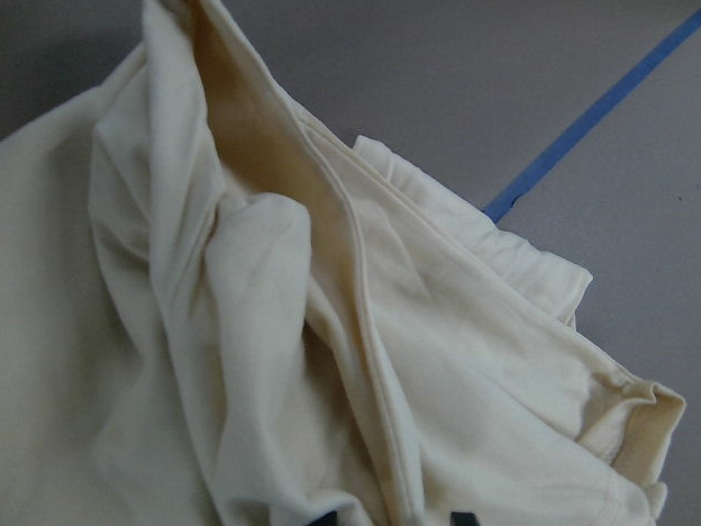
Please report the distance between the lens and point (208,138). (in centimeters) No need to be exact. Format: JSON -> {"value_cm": 16}
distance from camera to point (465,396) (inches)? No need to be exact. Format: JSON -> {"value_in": 7}
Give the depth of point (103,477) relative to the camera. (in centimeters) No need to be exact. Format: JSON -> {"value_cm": 16}
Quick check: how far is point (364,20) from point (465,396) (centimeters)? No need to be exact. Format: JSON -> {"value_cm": 19}
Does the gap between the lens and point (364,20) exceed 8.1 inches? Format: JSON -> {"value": true}
